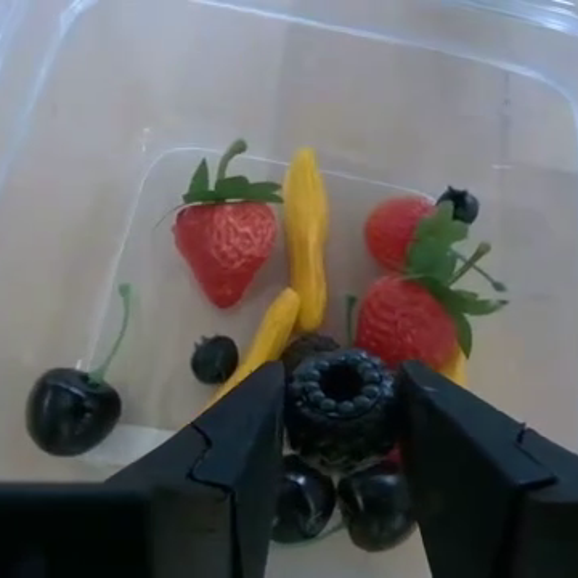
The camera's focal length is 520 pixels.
Q1. In the approach direction, what's the distance between the fingertips and the dark cherry at [73, 408]?
A1. 0.027 metres

Q2. You're looking through the wrist camera. How would you move to aim straight at the dark cherry at [73, 408]?
A2. 0.072 metres left / 0.023 metres down

Q3. fingertips—the dark blackberry at [342, 398] distance?
A3. 0.008 metres

